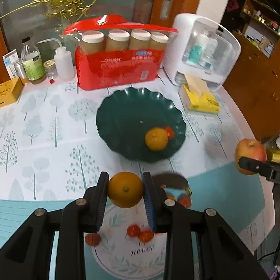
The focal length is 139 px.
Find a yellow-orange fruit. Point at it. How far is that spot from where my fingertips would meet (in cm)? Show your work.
Where the fingertips would meet: at (122, 177), depth: about 13.1 cm
Yellow-orange fruit: at (155, 139), depth: about 30.1 cm
Ahead = object depth - fingertip depth = 30.1 - 13.1 = 17.0 cm
Right of the fingertips: about 7.2 cm
Down from the fingertips: about -4.0 cm
Total distance = sqrt(ahead^2 + right^2 + down^2) = sqrt(17.0^2 + 7.2^2 + (-4.0)^2) = 18.9 cm
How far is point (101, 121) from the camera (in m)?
0.34
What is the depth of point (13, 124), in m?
0.34
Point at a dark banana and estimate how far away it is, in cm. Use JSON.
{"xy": [171, 179], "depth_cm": 27.8}
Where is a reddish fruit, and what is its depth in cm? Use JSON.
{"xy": [93, 239], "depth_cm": 20.9}
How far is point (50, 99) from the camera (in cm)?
39.6
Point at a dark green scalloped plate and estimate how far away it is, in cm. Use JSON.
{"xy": [124, 115], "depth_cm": 37.7}
